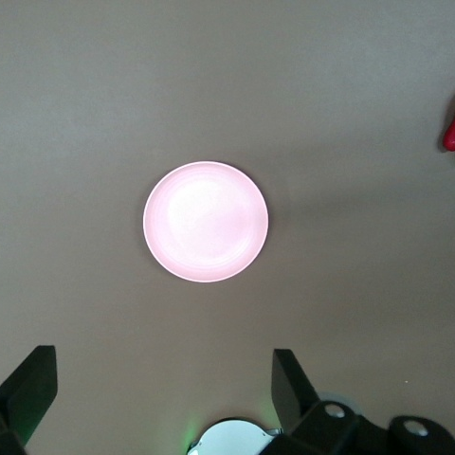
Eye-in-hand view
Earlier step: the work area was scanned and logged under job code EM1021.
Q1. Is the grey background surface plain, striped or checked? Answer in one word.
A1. Plain

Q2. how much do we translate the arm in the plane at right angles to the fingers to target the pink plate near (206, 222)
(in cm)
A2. Right by 4.0cm and up by 3.9cm.

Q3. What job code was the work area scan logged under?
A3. EM1021

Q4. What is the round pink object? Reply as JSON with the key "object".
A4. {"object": "plate"}

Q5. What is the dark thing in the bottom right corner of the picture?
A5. part of the gripper

